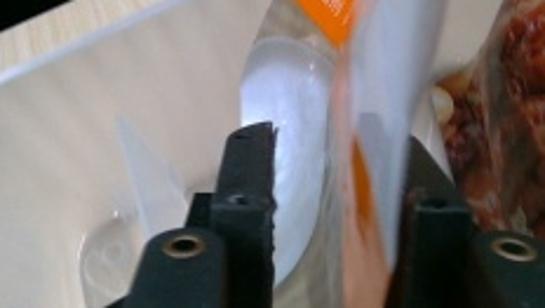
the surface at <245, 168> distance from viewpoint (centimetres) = 8.8
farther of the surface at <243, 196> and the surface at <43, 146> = surface at <43, 146>
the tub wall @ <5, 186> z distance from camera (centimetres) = 19.3
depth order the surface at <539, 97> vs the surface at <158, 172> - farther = surface at <158, 172>
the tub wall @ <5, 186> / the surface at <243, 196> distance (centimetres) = 15.0
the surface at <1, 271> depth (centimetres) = 18.2
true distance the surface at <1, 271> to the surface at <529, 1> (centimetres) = 20.4
